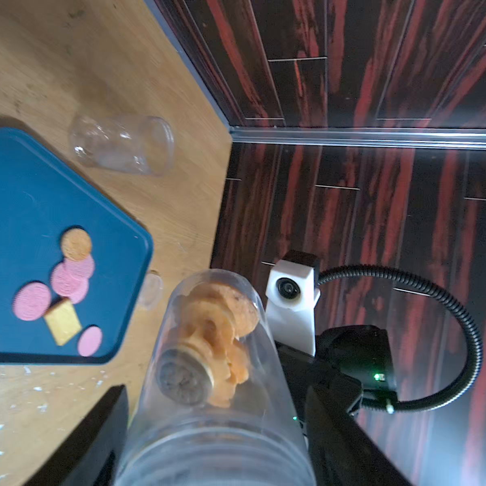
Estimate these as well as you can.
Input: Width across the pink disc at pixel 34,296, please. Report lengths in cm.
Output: about 4.0 cm
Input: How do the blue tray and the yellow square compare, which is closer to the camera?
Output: the blue tray
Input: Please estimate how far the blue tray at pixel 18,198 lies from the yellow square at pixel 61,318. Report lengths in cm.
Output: about 15.3 cm
